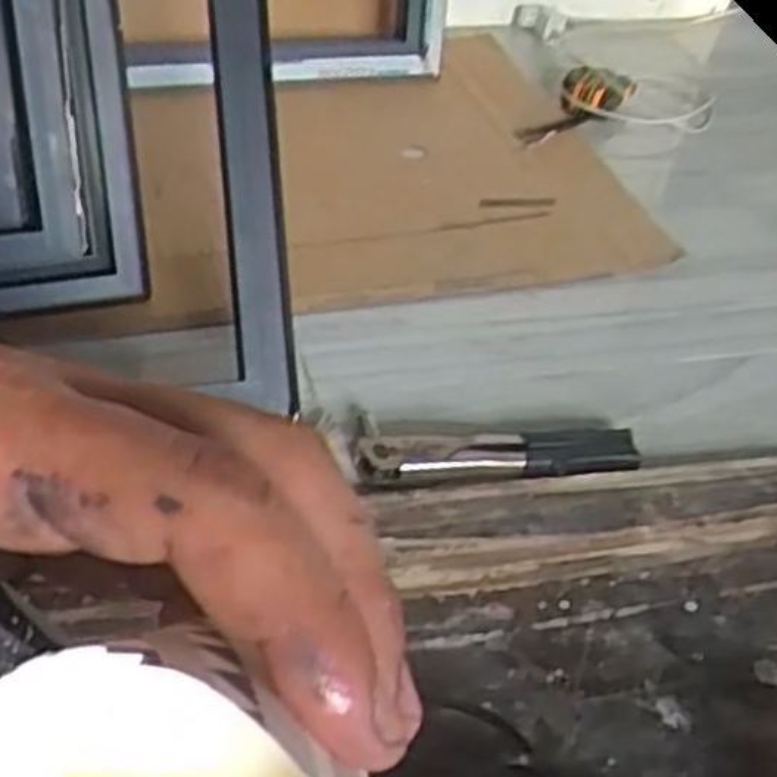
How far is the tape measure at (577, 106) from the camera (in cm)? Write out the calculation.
Endpoints: (514, 133), (637, 85)
Physical size ≈ 17.2 cm
Size in pixels = √((637 − 514)² + (133 − 85)²) = 132 px
Focal length ≈ 1070 px
Distance = focal length × physical size / size in pixels = 1070 × 17.2 / 132 = 139.4 cm
